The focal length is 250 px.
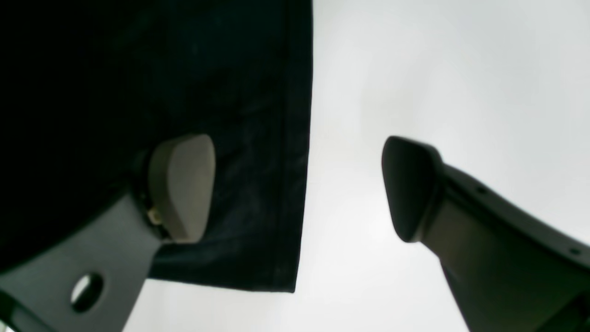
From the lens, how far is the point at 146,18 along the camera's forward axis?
19.3 centimetres

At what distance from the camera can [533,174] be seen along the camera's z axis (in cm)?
25.5

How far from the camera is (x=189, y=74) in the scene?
0.160m
